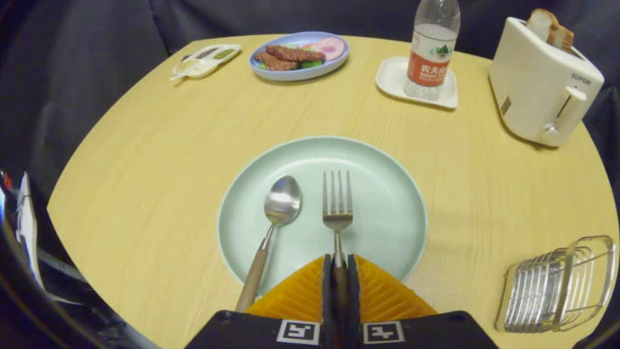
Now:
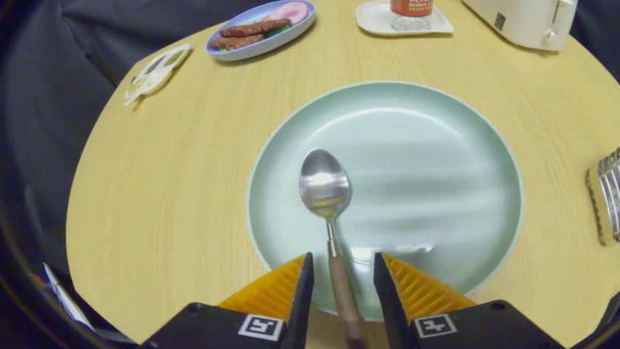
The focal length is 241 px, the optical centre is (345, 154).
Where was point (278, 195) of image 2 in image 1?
[248, 198]
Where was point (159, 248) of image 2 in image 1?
[150, 204]
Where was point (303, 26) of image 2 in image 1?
[332, 66]
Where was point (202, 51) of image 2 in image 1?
[247, 58]
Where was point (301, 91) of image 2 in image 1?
[303, 126]
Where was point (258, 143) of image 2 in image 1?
[253, 157]
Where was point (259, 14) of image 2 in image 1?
[304, 40]
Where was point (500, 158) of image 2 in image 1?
[419, 227]
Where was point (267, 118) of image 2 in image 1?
[269, 140]
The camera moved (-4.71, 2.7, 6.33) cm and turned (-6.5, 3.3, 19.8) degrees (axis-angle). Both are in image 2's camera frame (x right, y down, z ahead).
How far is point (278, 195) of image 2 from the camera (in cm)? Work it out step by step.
Match in image 1: (248, 198)
Lens distortion: too large to triangulate
Depth by eye ≈ 18.3 cm
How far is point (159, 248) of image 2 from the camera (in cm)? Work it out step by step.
Match in image 1: (150, 204)
Lens distortion: too large to triangulate
Depth by eye ≈ 17.4 cm
